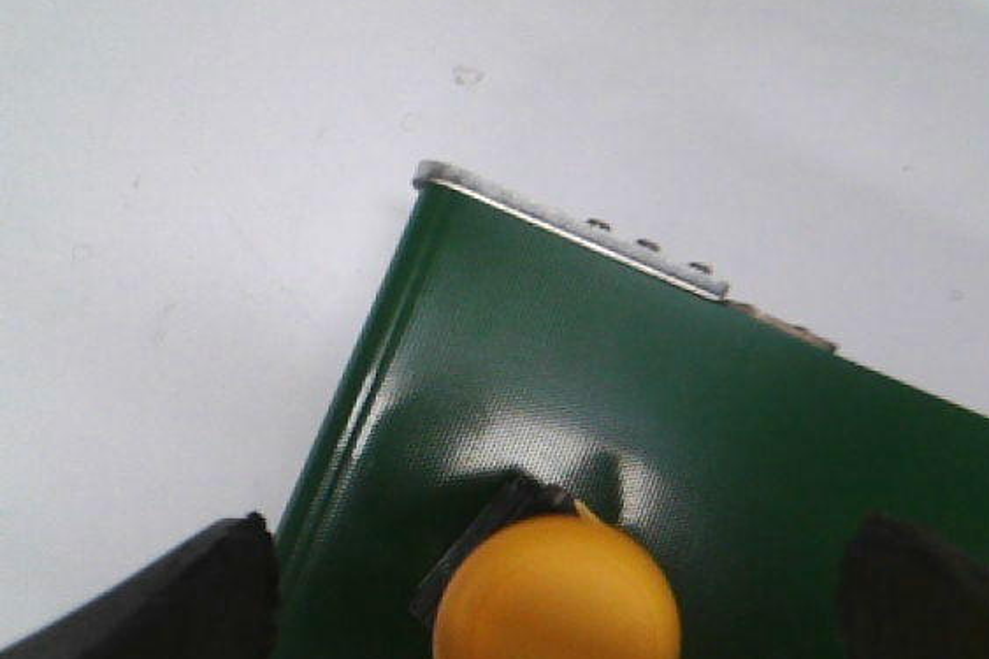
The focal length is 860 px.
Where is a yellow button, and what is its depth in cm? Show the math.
Location: (555, 631)
Edges: (434, 643), (678, 643)
Apparent size = 678 - 434 = 244 px
True size: about 4.2 cm
Depth = focal length * true size / apparent size = 860 * 4.2 / 244 = 14.8 cm
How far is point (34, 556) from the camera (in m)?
0.25
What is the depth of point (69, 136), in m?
0.26
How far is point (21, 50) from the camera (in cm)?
25.5
